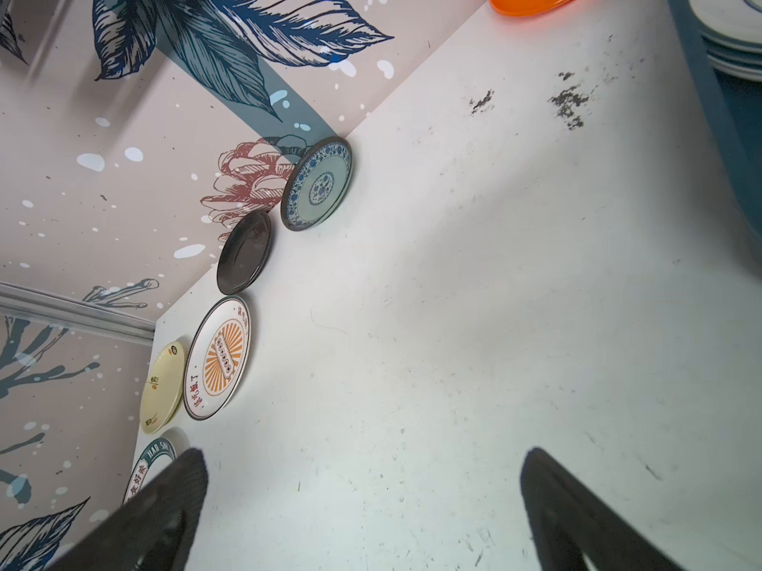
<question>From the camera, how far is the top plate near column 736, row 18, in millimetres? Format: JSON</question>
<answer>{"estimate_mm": 203}</answer>
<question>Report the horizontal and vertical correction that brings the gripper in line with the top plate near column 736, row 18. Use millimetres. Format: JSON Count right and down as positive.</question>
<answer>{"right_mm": 238, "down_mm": -135}</answer>
